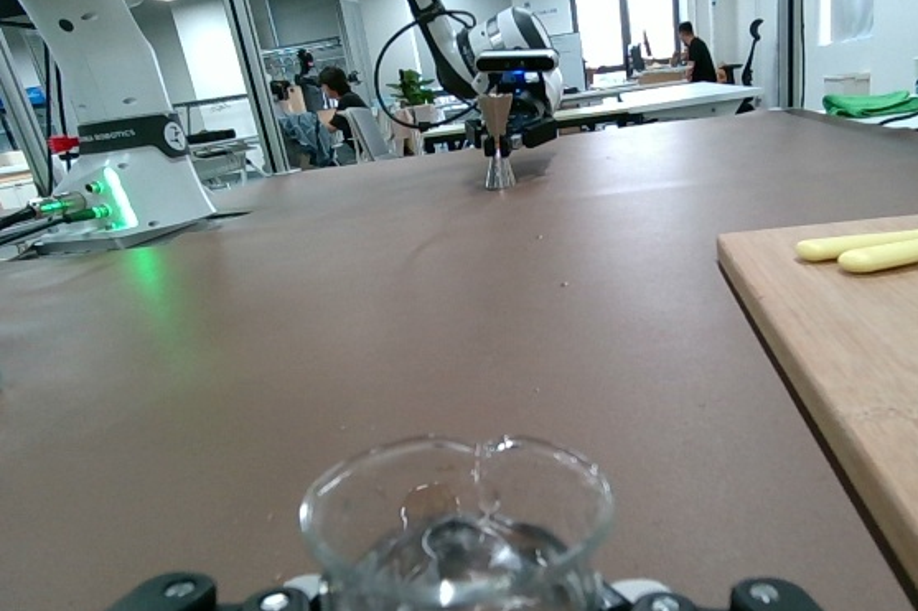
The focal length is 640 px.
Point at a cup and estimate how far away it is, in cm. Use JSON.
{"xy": [452, 545], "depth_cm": 12.9}
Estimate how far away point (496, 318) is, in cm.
37.2
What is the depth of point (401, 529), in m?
0.13
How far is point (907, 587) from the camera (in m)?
0.15
